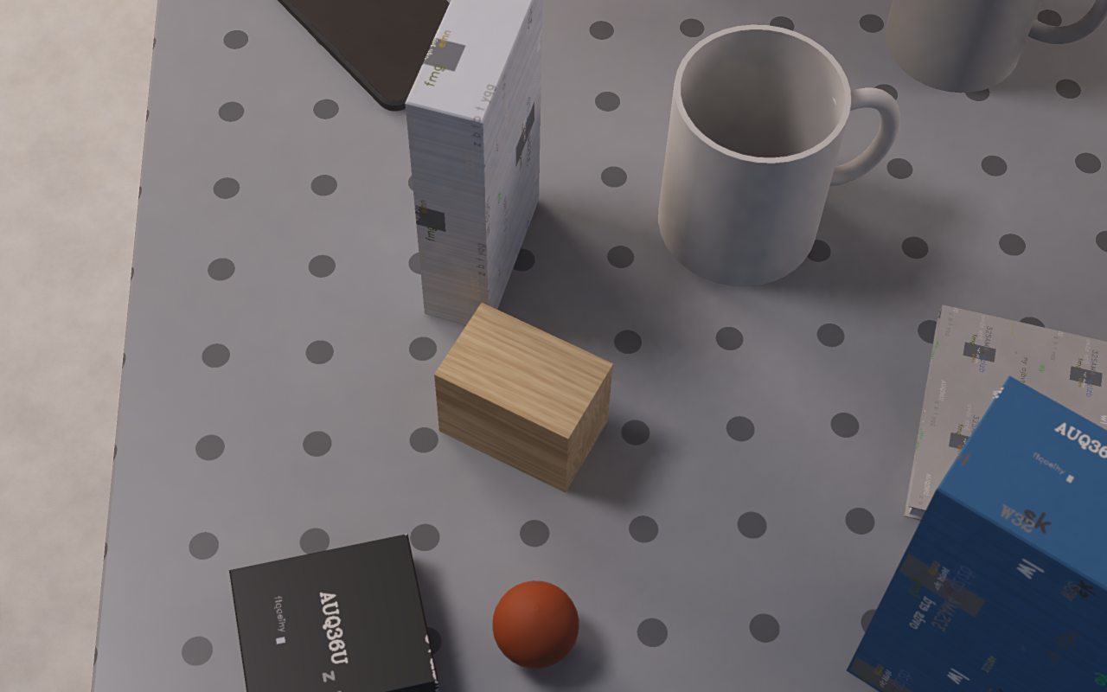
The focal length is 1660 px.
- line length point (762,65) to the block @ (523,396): 8.7 in
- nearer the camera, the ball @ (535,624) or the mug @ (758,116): the ball
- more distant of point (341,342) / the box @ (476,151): point (341,342)
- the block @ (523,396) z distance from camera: 30.6 in
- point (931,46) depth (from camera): 36.5 in
